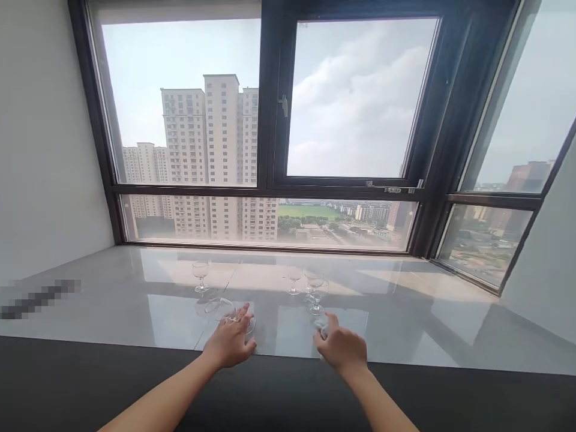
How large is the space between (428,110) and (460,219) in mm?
706

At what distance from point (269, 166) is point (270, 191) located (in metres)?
0.17

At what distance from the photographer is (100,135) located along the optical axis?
2.752 ft

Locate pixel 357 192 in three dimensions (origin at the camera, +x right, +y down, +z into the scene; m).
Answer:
(0.391, -0.178, 1.112)

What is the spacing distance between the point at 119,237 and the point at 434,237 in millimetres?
1834

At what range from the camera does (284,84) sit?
0.86 m

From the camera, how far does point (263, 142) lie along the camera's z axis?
0.89 m

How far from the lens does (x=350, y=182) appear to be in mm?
1038

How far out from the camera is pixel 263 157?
2.985 feet

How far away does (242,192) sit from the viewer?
112.6 cm

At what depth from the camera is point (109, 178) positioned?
92.2cm

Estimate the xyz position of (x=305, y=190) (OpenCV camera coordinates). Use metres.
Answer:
(0.092, -0.192, 1.060)

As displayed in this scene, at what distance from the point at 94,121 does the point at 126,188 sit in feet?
1.45

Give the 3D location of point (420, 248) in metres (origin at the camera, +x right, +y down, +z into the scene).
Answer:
(0.726, 0.240, 1.129)

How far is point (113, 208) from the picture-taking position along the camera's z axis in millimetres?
988

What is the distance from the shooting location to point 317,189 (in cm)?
109.7
